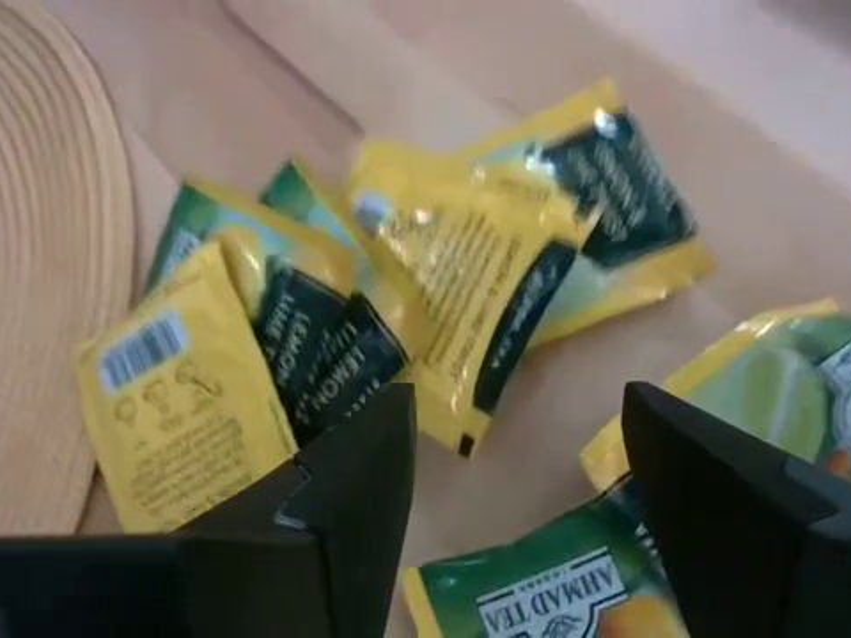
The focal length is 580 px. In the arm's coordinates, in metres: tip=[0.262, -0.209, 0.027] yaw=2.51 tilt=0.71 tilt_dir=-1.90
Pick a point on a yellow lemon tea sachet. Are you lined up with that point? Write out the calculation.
Yellow lemon tea sachet: at (185, 417)
Spot straight below the gripper: (554, 435)
Offset right in the image ~ -0.095 m
Offset up in the image ~ 0.005 m
Image right, in the arm's axes = (cos(yaw), sin(yaw)) = (cos(2.51), sin(2.51)) = (-0.807, 0.590)
Image up, in the arm's axes = (-sin(yaw), cos(yaw)) = (-0.590, -0.807)
Move = offset right * image right + offset up * image up = -0.095 * (-0.807, 0.590) + 0.005 * (-0.590, -0.807) = (0.074, -0.060) m
Goal = tip + move = (0.262, -0.209) + (0.074, -0.060) = (0.336, -0.269) m
Length of the move = sqrt(0.074**2 + (-0.060)**2) = 0.095 m
Lined up (within 0.02 m)? 0.095 >= 0.02, so no
